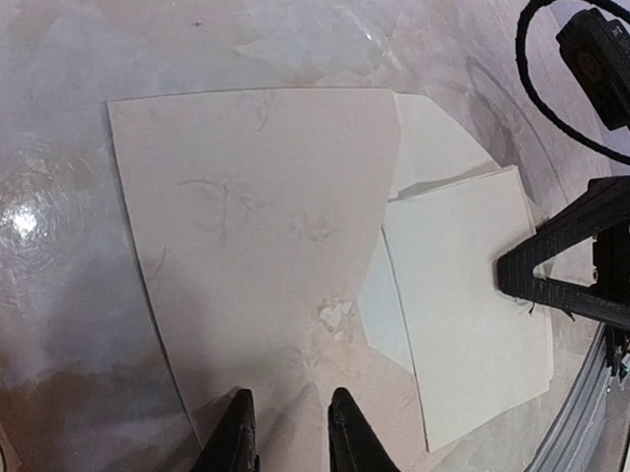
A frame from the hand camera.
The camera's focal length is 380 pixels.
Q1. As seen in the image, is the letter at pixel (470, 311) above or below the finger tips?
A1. Above.

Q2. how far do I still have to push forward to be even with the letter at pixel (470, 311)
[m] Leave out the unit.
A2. 0.045

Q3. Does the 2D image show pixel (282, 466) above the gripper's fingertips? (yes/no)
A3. No.

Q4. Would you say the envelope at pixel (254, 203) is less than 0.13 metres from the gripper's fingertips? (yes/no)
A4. Yes.

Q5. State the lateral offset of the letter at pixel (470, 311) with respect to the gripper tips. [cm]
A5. 7.3 to the right

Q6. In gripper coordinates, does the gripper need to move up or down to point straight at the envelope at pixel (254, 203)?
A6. up

